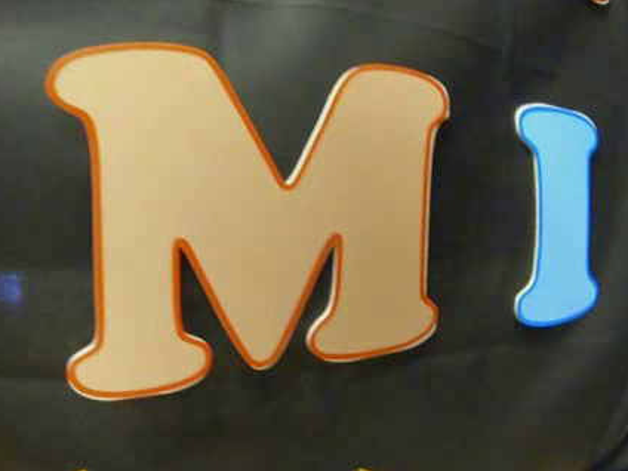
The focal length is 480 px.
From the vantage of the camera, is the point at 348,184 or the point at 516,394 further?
the point at 516,394

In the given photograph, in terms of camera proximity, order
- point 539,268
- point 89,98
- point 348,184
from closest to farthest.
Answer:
point 89,98 < point 348,184 < point 539,268

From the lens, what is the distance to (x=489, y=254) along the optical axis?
48.0 centimetres

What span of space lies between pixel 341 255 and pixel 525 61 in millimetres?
358

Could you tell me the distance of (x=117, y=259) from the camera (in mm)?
327

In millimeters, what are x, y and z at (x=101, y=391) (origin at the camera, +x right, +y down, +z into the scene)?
(-174, 148, 344)

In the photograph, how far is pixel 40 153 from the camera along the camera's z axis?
0.310 metres

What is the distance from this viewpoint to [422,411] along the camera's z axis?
1.531 feet

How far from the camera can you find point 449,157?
0.452 meters

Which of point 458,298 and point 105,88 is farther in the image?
point 458,298

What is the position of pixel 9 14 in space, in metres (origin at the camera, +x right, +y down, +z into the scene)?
(-0.239, -0.218, 0.293)

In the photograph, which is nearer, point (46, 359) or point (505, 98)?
point (46, 359)

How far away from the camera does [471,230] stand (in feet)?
1.536

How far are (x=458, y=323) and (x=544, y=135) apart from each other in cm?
27.0

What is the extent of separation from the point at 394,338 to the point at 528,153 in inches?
11.09

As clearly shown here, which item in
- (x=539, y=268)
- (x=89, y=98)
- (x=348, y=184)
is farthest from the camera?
(x=539, y=268)

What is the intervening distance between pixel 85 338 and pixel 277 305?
161 mm

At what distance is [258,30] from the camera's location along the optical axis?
374mm

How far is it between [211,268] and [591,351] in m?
0.536

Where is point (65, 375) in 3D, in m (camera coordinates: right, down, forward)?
(-0.201, 0.131, 0.334)

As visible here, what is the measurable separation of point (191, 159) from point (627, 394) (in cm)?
75.0

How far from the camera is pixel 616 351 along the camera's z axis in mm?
586

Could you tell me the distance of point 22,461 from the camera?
1.105 ft
